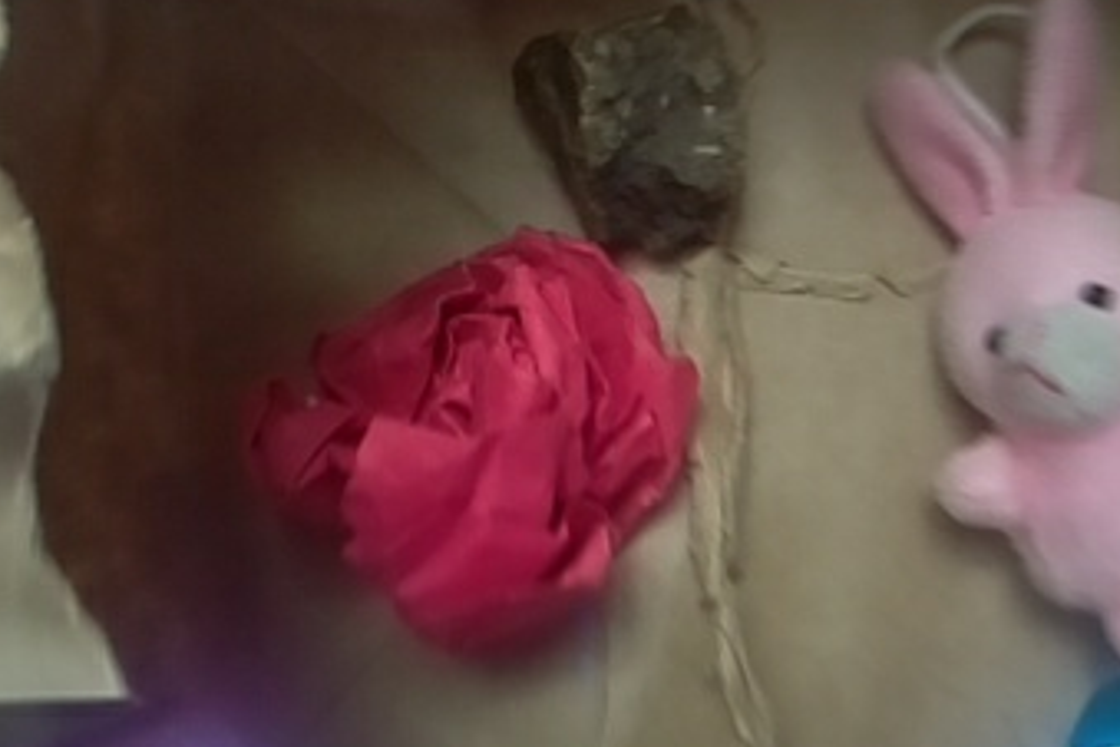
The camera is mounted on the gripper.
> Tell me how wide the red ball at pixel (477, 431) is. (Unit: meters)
0.055 meters
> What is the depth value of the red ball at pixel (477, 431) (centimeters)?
13.2 centimeters
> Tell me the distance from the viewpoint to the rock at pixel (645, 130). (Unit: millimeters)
150 millimeters
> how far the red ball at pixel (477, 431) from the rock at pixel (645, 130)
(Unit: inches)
1.9 inches
